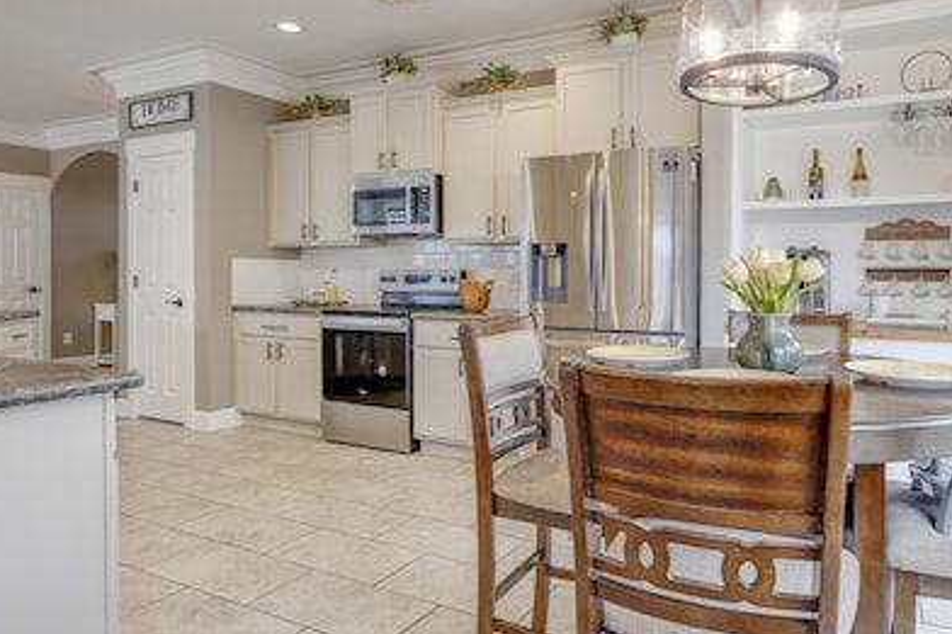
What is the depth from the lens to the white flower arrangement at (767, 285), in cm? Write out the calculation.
Opposite edges: (720, 274), (823, 285)
Physical size parallel to the image plane ≈ 26.0 cm
Size in the image = √((823 - 720)² + (285 - 274)²) = 104 px
Focal length ≈ 660 px
Distance = focal length × physical size / size in the image = 660 × 26.0 / 104 = 165.0 cm
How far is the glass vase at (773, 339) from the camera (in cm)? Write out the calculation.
Opposite edges: (734, 354), (804, 354)
Physical size parallel to the image plane ≈ 17.7 cm
Size in the image = 804 - 734 = 70 px
Distance = focal length × physical size / size in the image = 660 × 17.7 / 70 = 166.9 cm
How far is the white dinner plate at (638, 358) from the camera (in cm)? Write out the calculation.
Opposite edges: (586, 356), (690, 356)
Physical size parallel to the image plane ≈ 28.3 cm
Size in the image = 690 - 586 = 104 px
Distance = focal length × physical size / size in the image = 660 × 28.3 / 104 = 179.6 cm
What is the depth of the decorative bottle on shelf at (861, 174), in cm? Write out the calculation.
Opposite edges: (859, 146), (859, 197)
Physical size parallel to the image plane ≈ 26.0 cm
Size in the image = 197 - 146 = 51 px
Distance = focal length × physical size / size in the image = 660 × 26.0 / 51 = 336.5 cm
